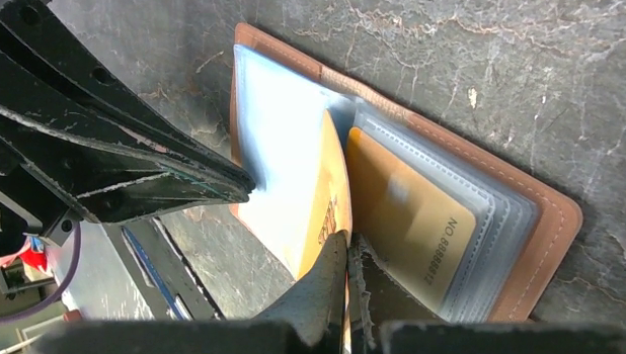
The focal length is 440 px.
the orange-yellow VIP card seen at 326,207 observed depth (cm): 16.8
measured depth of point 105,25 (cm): 34.6
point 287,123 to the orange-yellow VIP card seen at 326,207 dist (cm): 3.9
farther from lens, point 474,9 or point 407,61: point 407,61
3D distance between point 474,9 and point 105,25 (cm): 31.0
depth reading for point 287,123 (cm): 18.0
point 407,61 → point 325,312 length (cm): 8.9
